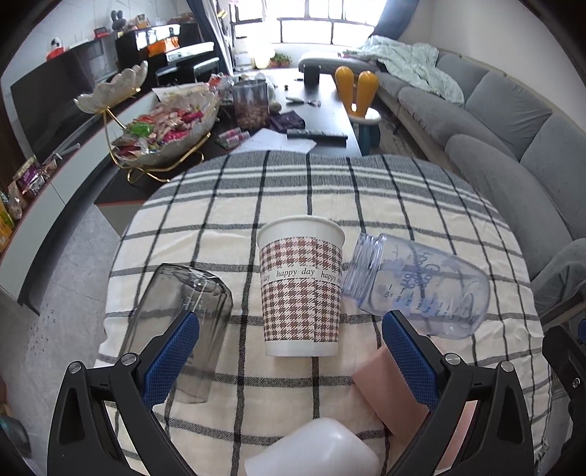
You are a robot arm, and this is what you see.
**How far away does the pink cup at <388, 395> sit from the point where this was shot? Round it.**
Its depth is about 0.11 meters.

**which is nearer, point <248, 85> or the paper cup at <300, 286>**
The paper cup at <300, 286> is nearer the lens.

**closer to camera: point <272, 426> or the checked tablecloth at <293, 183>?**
Point <272, 426> is the nearer one.

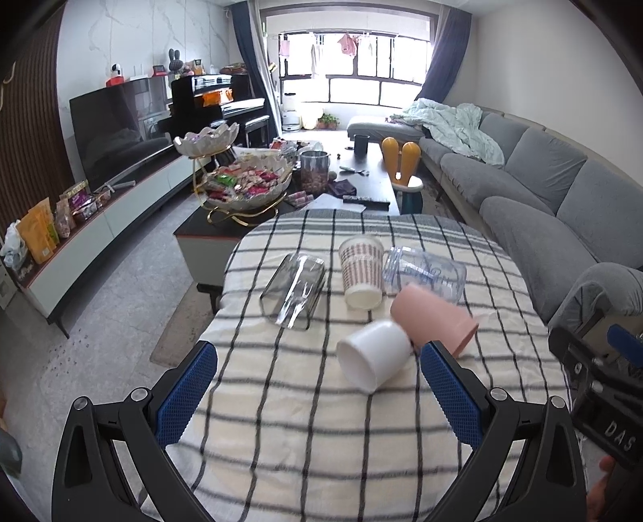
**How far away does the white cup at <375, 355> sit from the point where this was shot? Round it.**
Its depth is about 0.23 meters.

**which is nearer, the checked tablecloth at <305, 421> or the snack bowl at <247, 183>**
The checked tablecloth is nearer the lens.

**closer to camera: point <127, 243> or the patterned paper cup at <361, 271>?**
The patterned paper cup at <361, 271> is the nearer one.

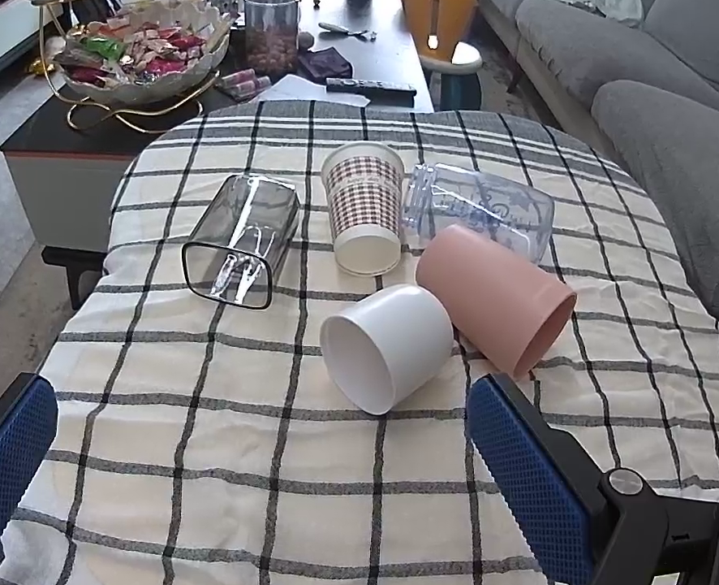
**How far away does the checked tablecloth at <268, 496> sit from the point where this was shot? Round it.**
Its depth is about 0.27 meters.

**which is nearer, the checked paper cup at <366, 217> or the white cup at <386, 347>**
The white cup is nearer the lens.

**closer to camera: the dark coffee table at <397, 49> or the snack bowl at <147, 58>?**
The snack bowl is the nearer one.

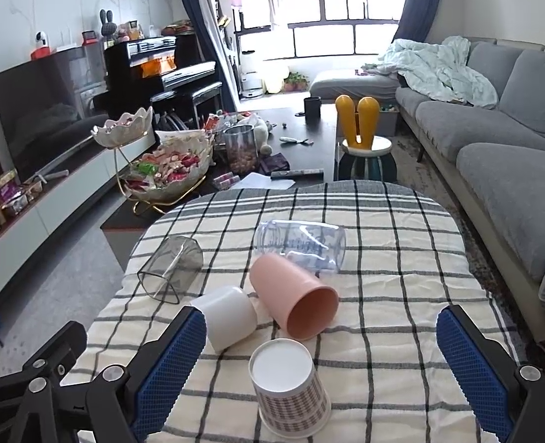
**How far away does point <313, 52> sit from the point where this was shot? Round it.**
Its depth is about 4.26 meters.

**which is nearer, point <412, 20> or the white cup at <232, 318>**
The white cup at <232, 318> is nearer the lens.

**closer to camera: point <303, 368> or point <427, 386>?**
Point <303, 368> is the nearer one.

